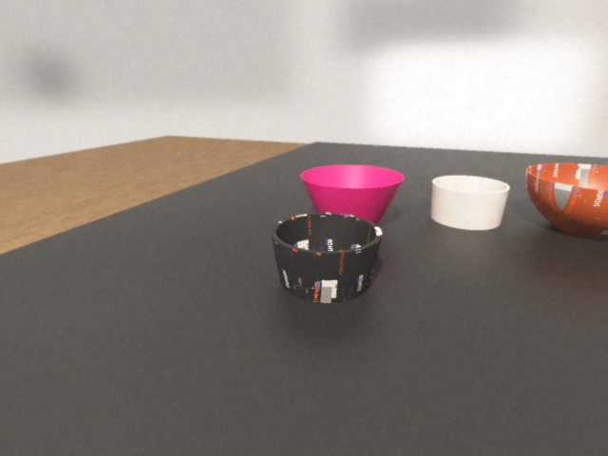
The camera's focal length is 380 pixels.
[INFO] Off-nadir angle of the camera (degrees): 69
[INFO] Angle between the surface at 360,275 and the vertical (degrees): 9
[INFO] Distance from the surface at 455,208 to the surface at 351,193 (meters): 0.139
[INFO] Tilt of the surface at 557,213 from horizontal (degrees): 54
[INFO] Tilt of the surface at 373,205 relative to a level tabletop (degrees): 66
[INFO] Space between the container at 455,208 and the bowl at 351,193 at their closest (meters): 0.049
